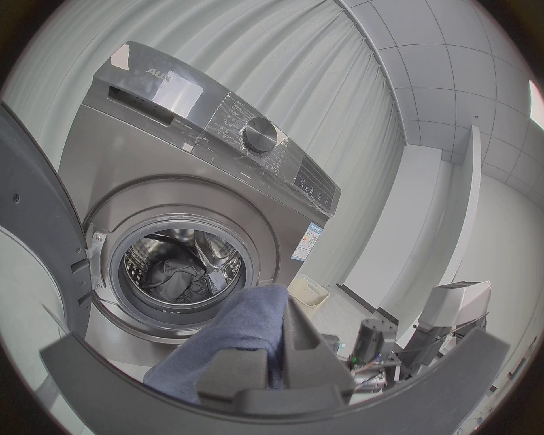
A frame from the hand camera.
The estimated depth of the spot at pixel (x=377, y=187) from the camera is 67.5 in.
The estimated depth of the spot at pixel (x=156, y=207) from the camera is 7.9 in.
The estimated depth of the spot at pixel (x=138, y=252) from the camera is 16.8 in.
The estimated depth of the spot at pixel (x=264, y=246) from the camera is 13.1 in.
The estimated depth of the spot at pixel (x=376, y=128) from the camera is 51.3 in.
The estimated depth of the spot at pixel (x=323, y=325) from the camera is 41.5 in.
